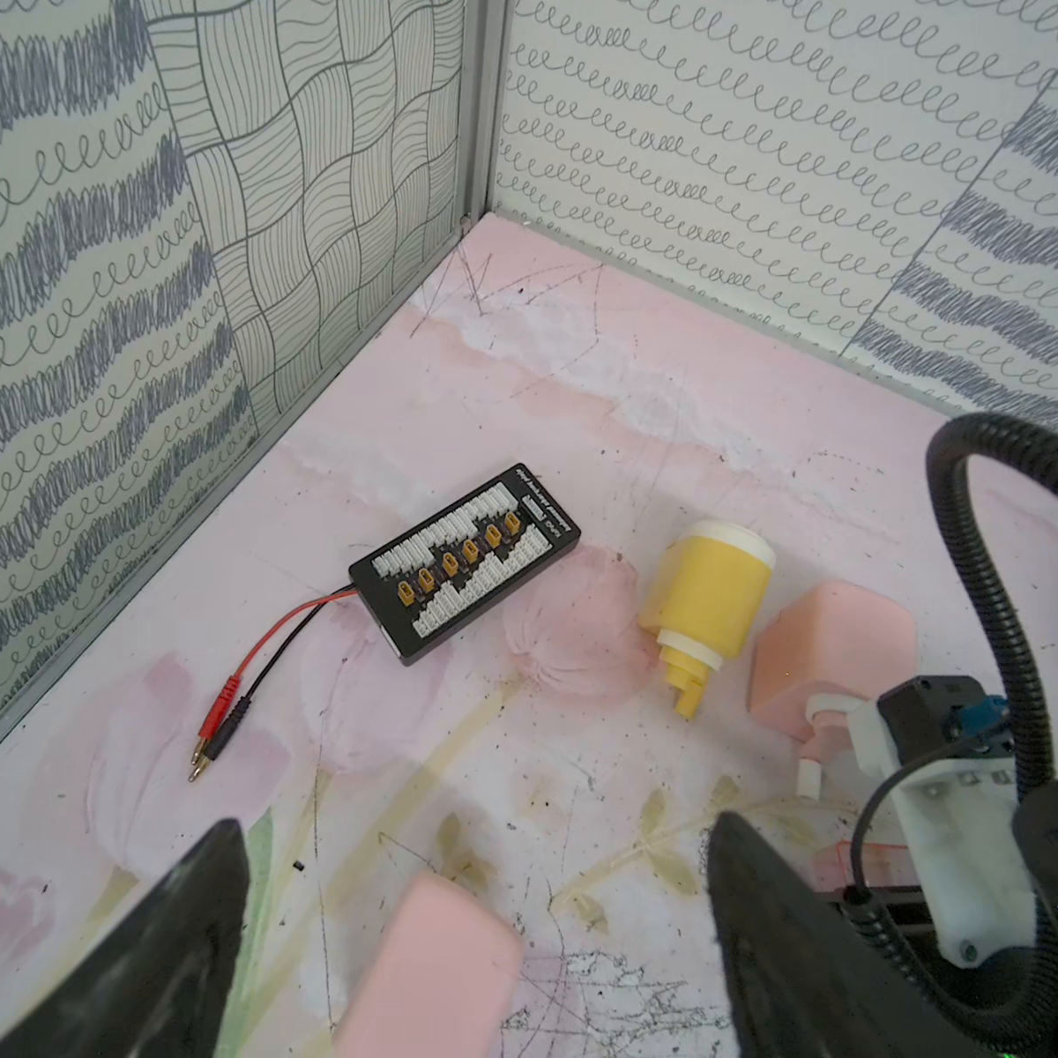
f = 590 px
(1) Give me the longest visible dimension of the black connector board.
a: 76mm b: 140mm
Solution: b
(2) the black connector board how wide
a: 32mm b: 100mm c: 46mm d: 68mm
Solution: d
(3) Can you tell how far the black connector board is from the camera?
a: 197mm b: 375mm
Solution: b
